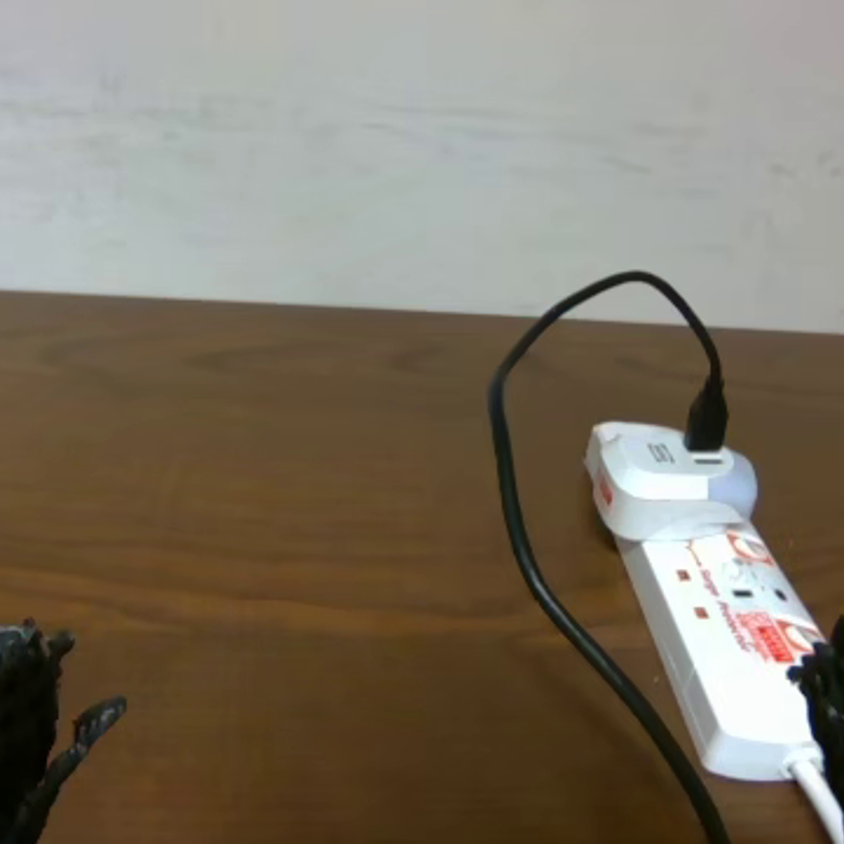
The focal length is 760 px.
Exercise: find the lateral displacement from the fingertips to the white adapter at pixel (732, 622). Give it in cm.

12.7 centimetres right to line up with the white adapter at pixel (732, 622).

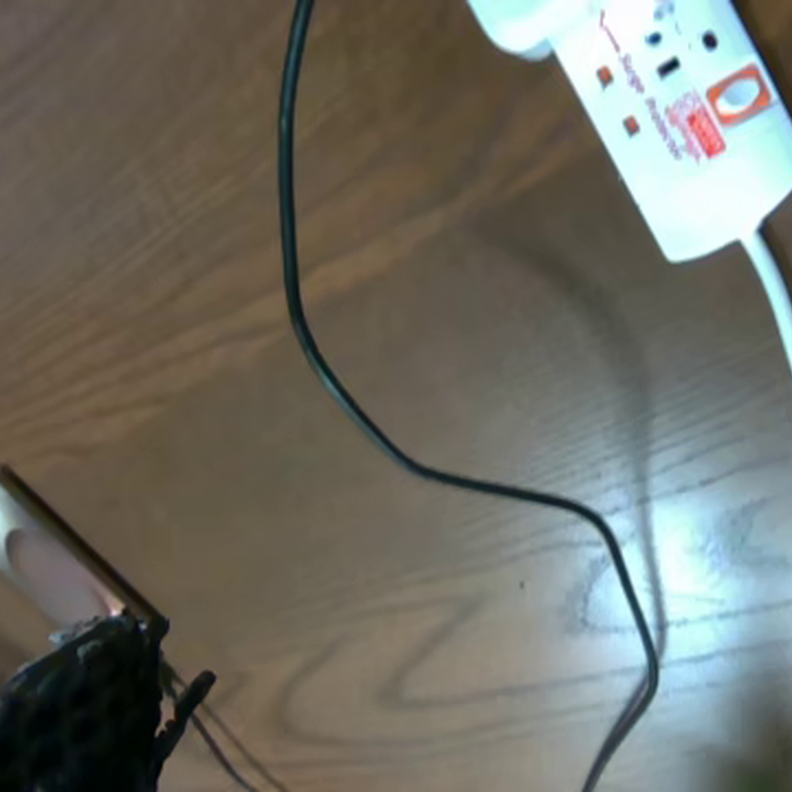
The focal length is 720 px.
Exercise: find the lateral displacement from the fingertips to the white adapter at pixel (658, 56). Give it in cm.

6.6 centimetres right to line up with the white adapter at pixel (658, 56).

